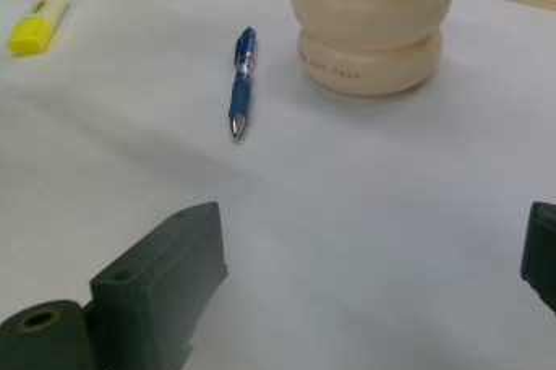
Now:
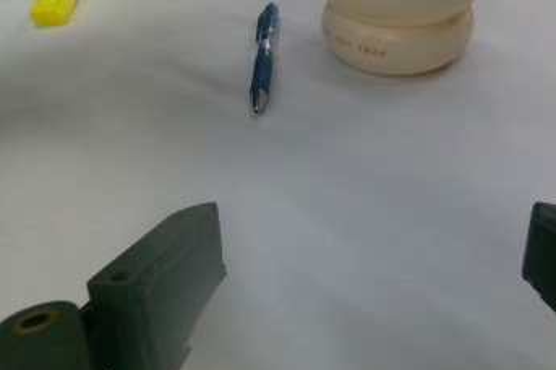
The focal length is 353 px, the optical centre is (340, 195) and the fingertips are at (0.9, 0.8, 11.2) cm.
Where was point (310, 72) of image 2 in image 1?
[288, 94]
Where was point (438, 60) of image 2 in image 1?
[410, 81]
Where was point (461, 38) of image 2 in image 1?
[430, 59]
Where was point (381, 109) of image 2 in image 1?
[358, 129]
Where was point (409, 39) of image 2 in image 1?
[381, 62]
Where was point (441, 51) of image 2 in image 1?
[412, 72]
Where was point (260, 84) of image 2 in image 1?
[238, 109]
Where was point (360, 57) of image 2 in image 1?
[336, 80]
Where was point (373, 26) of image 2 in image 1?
[347, 51]
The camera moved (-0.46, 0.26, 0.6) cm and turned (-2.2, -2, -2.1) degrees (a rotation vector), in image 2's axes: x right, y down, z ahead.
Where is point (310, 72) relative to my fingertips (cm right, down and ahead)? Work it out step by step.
Same point in image 1: (288, 94)
Lens distortion: small
Corrected for the turn = (288, 94) rotated by (2.2, 2, 2.1) degrees = (304, 78)
Shift in x = 304 - 310 = -6 px, too small to triangulate
Depth by eye: about 23.8 cm
Right of the camera = (x - centre x) * depth / focal length = (310 - 340) * 23.8 / 353 = -2.0 cm
Down from the camera = (y - centre y) * depth / focal length = (72 - 195) * 23.8 / 353 = -8.3 cm
From the fingertips = (right, down, depth) - fingertips = (-2.0, -8.3, 23.8) - (0.9, 0.8, 11.2) = (-2.9, -9.1, 12.6) cm
Between the fingers? no
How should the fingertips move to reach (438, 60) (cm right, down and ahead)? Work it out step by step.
Same point in image 1: (410, 81)
Lens distortion: small
Corrected for the turn = (410, 81) rotated by (2.2, 2, 2.1) degrees = (428, 68)
Shift in x = 428 - 438 = -10 px
Pixels from centre = 428 - 340 = 88 px
Depth = (focal length * move right - pixels from centre * move ahead) / shift = (353 * (-0.46) - 88 * 0.6) / (-10) = (-162.38 - 52.8) / (-10) = -215.18 / (-10) = 21.5 cm
Right of the camera = (x - centre x) * depth / focal length = (438 - 340) * 21.5 / 353 = 6.0 cm
Down from the camera = (y - centre y) * depth / focal length = (60 - 195) * 21.5 / 353 = -8.2 cm
From the fingertips = (right, down, depth) - fingertips = (6.0, -8.2, 21.5) - (0.9, 0.8, 11.2) = (5.1, -9.0, 10.3) cm
Between the fingers? no
